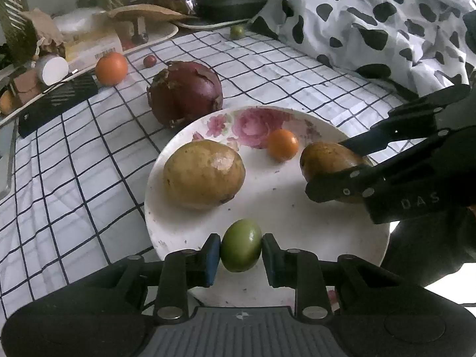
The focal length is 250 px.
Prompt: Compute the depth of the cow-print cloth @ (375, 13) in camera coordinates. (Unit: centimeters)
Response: 40.1

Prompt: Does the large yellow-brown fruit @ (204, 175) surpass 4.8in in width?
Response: no

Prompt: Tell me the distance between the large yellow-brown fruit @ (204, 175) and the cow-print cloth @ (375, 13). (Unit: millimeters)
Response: 564

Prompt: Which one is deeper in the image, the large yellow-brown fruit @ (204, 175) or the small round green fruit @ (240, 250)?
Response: large yellow-brown fruit

